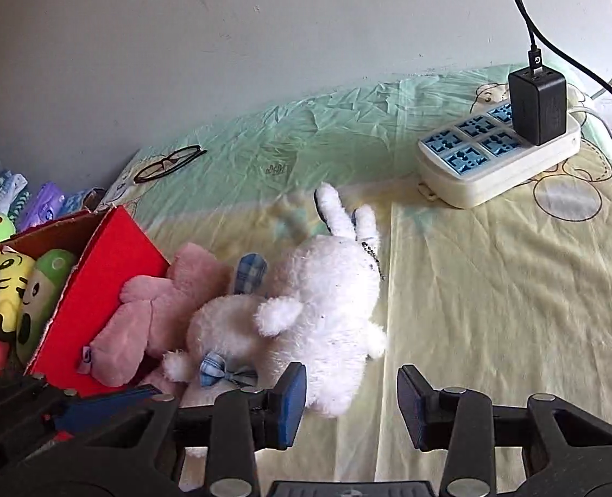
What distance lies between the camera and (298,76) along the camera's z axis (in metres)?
0.602

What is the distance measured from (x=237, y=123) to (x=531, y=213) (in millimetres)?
489

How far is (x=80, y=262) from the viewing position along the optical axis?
0.914ft

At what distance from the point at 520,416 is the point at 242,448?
0.205 feet

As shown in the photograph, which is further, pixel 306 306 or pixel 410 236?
pixel 410 236

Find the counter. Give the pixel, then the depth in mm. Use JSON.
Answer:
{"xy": [516, 300], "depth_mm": 269}

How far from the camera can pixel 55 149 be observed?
81.6cm

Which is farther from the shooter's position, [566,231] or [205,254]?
[205,254]

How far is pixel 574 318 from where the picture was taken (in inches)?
9.40

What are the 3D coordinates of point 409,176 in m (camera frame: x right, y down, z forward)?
(0.105, -0.075, 0.403)

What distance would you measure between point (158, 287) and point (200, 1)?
46.0 centimetres

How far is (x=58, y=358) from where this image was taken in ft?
0.804

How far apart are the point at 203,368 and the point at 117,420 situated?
0.195 metres

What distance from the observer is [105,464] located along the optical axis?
5.6cm

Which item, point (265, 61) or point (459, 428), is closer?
point (459, 428)

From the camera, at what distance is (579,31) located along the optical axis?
42.0 cm

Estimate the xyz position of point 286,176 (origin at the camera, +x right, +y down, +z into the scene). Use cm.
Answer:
(-2.4, -8.7, 48.5)

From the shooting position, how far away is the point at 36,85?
0.679 m

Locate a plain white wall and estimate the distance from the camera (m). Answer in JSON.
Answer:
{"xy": [244, 18], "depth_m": 0.539}
